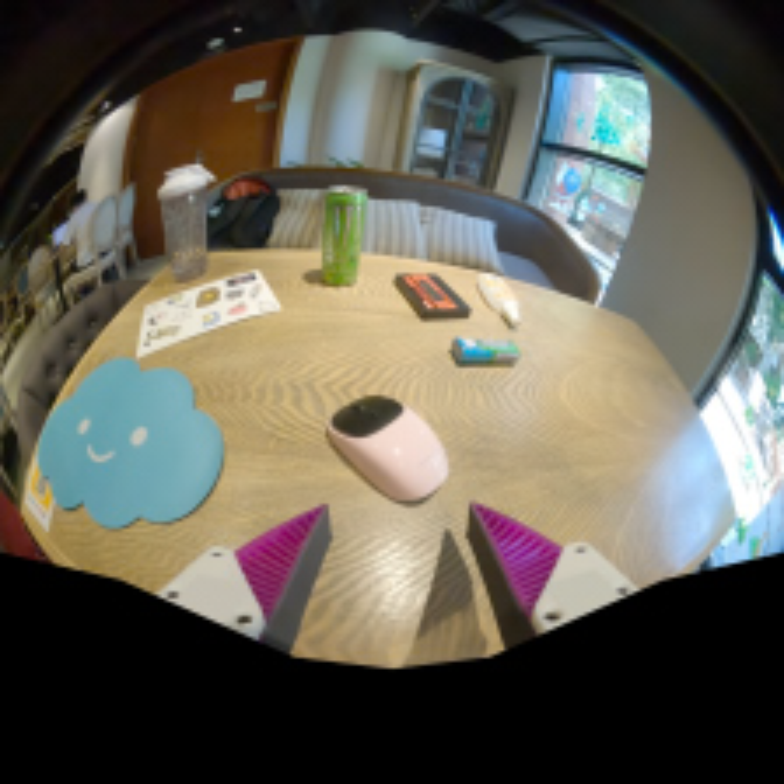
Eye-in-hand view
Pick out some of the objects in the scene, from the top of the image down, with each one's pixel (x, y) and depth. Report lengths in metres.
1. clear plastic tumbler: [183, 194], 0.310 m
2. green can: [344, 208], 0.356 m
3. black backpack: [243, 215], 1.021 m
4. striped cushion: [299, 225], 1.089 m
5. striped cushion: [393, 229], 1.077 m
6. striped cushion: [449, 236], 1.101 m
7. black and orange box: [428, 295], 0.432 m
8. white sticker sheet: [190, 313], 0.358 m
9. blue battery pack: [467, 351], 0.341 m
10. pink computer mouse: [383, 439], 0.230 m

